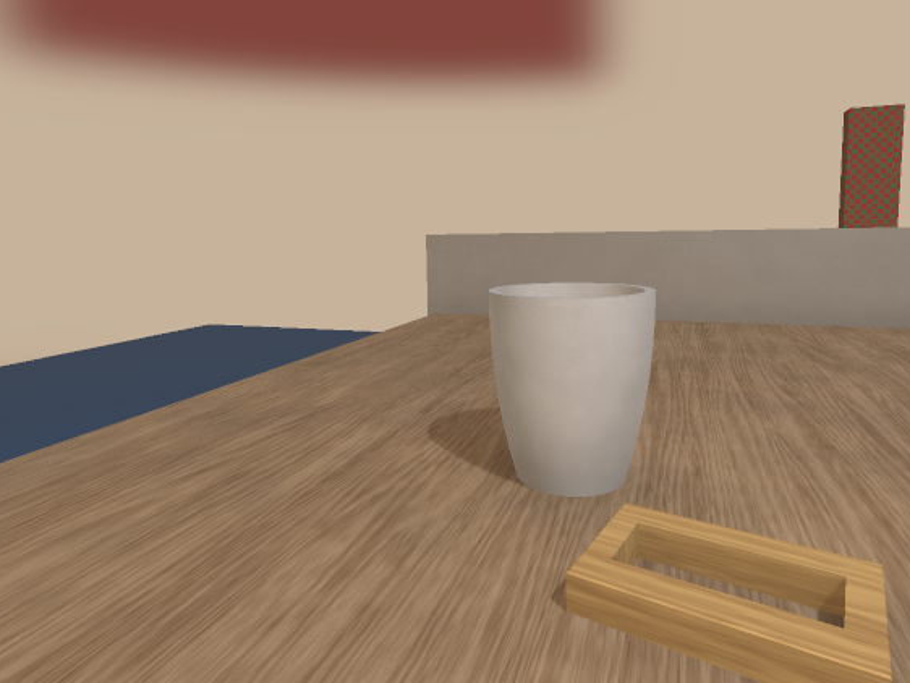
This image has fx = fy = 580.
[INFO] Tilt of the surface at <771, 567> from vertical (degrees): 1
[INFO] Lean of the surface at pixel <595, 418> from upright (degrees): 9
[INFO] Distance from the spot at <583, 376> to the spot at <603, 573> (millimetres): 87
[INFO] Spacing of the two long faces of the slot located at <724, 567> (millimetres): 29
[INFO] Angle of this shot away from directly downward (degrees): 79
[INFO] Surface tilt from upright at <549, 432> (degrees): 10
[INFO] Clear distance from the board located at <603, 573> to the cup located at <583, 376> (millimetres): 31
